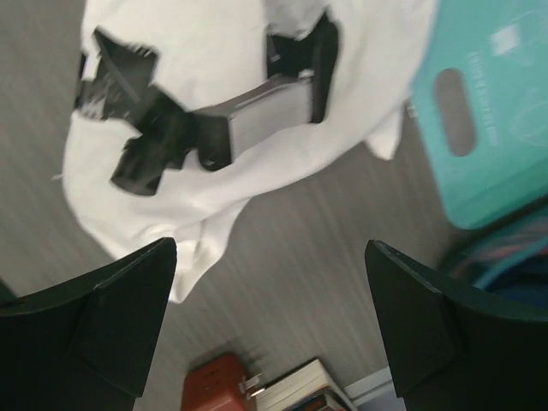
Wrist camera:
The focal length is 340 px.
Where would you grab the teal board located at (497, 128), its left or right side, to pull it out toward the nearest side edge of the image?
right

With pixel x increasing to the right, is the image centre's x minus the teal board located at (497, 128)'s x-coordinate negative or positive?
negative

